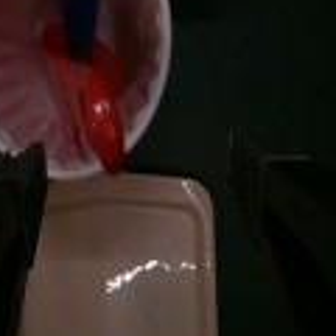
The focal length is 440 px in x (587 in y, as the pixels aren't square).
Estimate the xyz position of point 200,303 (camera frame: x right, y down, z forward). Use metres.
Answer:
(0.023, 0.074, 0.334)

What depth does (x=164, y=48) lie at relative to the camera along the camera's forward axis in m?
0.206

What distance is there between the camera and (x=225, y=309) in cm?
33.9

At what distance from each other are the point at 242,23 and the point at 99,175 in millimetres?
130

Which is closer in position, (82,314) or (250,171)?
(250,171)

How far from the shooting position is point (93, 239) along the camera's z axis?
1.046 ft

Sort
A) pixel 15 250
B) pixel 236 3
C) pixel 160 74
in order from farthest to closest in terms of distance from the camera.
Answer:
pixel 236 3
pixel 160 74
pixel 15 250

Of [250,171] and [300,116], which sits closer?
[250,171]

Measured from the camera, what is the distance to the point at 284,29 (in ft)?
1.050

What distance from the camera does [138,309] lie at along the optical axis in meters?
0.330

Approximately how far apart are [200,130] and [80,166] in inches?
5.19

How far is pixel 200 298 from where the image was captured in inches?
13.13

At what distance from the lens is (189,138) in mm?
321

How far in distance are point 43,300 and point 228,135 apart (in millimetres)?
162

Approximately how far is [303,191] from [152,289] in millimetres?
240

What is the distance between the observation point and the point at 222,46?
1.037 feet

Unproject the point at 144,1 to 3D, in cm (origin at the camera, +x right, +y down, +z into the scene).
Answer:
(-1.2, -6.4, 21.9)

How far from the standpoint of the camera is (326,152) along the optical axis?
0.334 m

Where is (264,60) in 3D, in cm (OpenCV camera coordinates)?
(6.9, -5.9, 32.1)

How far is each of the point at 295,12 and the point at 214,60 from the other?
64 millimetres

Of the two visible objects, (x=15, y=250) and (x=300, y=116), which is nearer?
(x=15, y=250)

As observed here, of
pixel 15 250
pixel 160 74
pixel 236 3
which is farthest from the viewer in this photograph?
pixel 236 3

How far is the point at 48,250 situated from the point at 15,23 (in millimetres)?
129
